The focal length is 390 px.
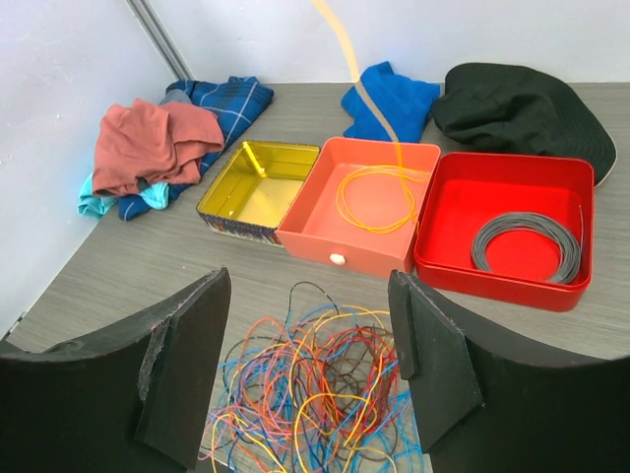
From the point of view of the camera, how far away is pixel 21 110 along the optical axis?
0.686 metres

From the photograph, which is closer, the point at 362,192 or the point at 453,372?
the point at 453,372

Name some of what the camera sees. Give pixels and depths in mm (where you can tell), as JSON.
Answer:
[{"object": "orange tray", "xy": [344, 251], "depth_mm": 501}, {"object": "yellow tin", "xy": [230, 221], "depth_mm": 592}, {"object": "blue cloth", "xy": [395, 98], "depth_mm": 659}, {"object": "black cap", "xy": [522, 107], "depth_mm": 552}, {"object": "red tray", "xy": [491, 282], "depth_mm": 429}, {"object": "grey coiled ring", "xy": [528, 219]}]

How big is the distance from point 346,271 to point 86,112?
644mm

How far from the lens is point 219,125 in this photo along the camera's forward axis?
0.776m

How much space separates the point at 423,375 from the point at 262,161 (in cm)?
64.4

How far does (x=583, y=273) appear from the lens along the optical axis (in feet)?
1.366

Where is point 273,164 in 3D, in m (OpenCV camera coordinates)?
(-0.079, -0.132, 0.707)

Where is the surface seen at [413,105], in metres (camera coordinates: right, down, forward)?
(0.164, -0.219, 0.646)

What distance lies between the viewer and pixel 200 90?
0.850 meters

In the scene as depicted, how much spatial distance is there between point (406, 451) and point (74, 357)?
0.414m

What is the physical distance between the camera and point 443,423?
0.093 meters

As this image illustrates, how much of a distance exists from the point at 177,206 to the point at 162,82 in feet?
1.271

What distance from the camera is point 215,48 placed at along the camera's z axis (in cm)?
86.7

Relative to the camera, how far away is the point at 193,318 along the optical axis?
0.350 feet

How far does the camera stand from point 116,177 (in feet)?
2.304

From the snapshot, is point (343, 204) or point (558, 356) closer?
point (558, 356)

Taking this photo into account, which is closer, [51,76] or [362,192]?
[362,192]
